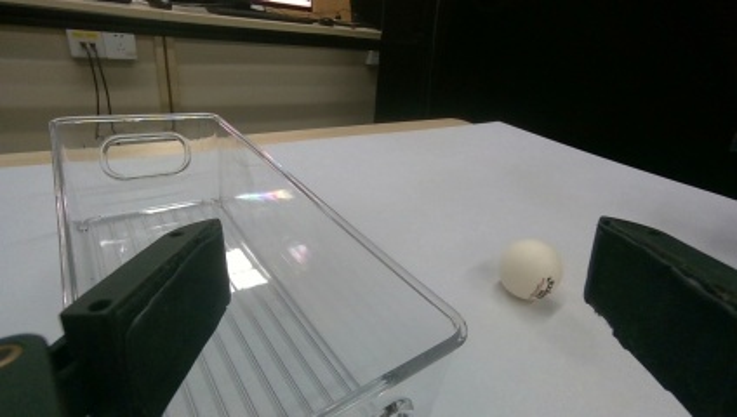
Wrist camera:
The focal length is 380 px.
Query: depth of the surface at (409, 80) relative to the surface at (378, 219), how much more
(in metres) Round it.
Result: 1.08 m.
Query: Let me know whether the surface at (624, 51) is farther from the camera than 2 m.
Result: No.
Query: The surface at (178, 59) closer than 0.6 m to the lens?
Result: No.
